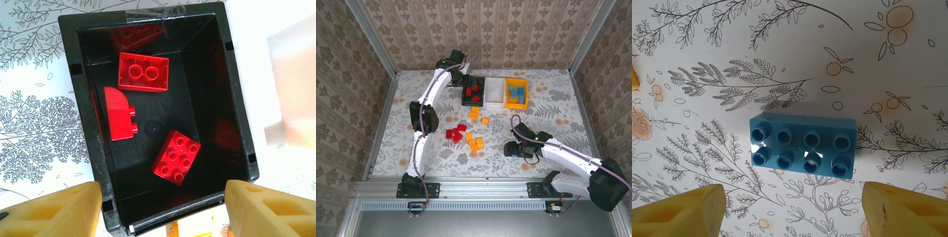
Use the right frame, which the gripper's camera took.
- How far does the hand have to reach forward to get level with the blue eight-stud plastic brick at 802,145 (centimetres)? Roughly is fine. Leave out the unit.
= 3
